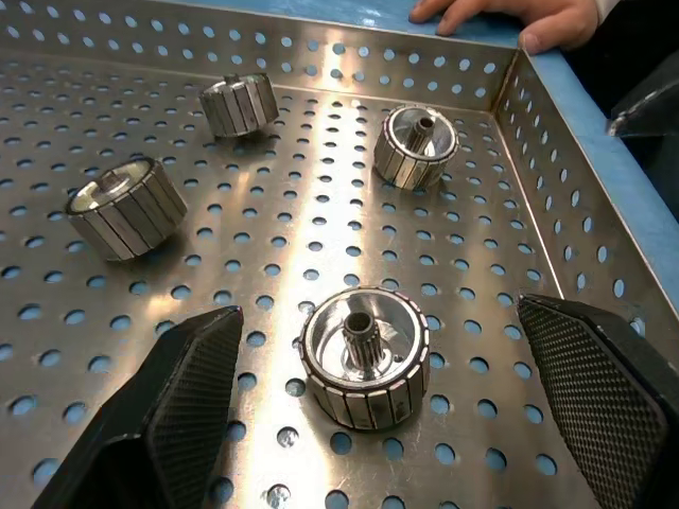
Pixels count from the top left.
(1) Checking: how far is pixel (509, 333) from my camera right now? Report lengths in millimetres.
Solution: Maybe 148 millimetres.
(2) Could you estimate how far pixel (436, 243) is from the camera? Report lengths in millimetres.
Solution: I'd estimate 173 millimetres.
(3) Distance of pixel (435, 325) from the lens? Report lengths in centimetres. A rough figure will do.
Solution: Looks like 15 centimetres.
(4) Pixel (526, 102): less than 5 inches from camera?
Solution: no
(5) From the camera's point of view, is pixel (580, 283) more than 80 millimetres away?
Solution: yes
